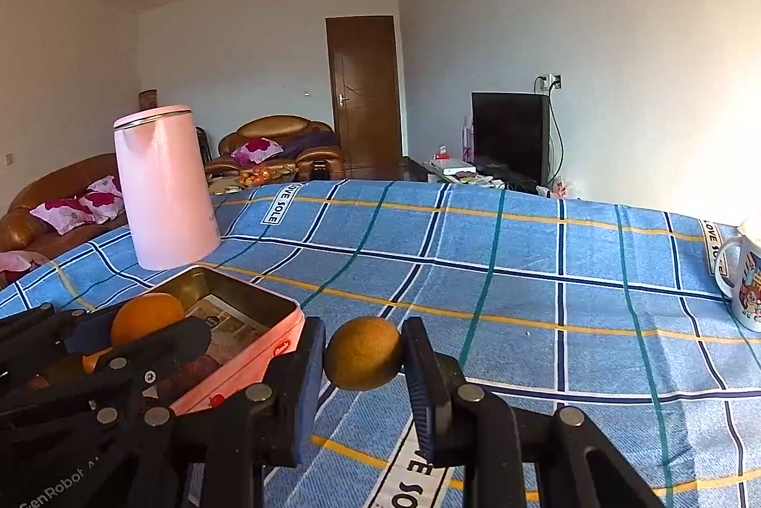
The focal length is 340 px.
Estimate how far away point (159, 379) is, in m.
0.103
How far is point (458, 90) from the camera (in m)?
2.590
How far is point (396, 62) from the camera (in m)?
4.081
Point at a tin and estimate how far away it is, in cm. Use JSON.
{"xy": [268, 307], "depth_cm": 27.0}
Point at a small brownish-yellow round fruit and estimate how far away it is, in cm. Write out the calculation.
Position in the image: (363, 352)
Edge pixels: (359, 316), (366, 391)
Size in the image = sqrt((366 - 359)**2 + (391 - 316)**2) = 75 px
Real size ~ 2.5 cm
Distance from the camera = focal length * real size / size in the image = 340 * 2.5 / 75 = 11.3 cm
